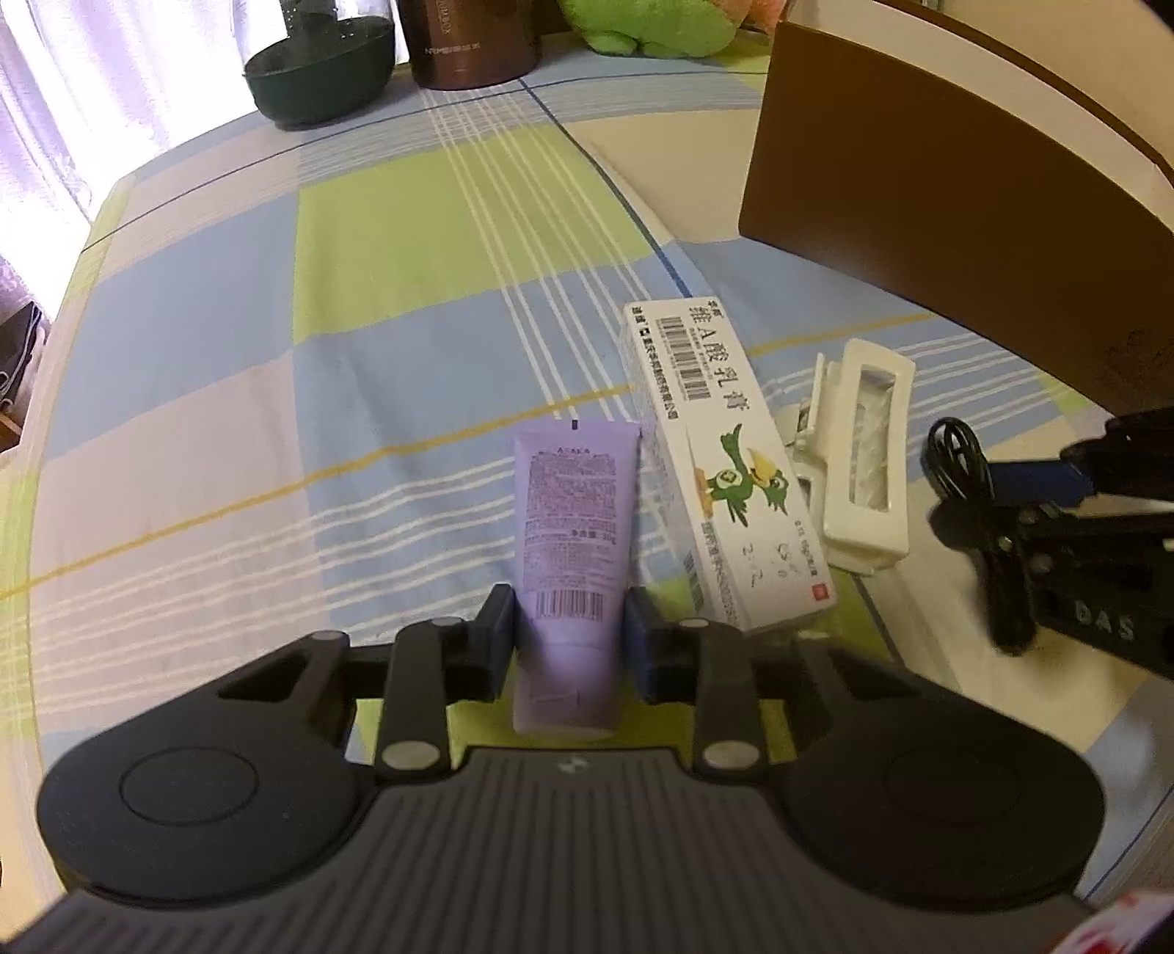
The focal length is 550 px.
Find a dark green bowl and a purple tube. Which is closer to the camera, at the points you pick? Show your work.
Dark green bowl: at (322, 74), depth ≈ 28.3 cm
Purple tube: at (573, 514), depth ≈ 16.0 cm
Depths: 16.0 < 28.3
Answer: purple tube
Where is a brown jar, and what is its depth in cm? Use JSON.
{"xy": [478, 44], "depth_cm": 31.1}
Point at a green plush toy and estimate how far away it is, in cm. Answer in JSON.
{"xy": [646, 28], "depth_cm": 32.9}
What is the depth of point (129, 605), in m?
0.163
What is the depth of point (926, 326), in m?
0.223
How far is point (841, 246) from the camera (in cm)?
22.5
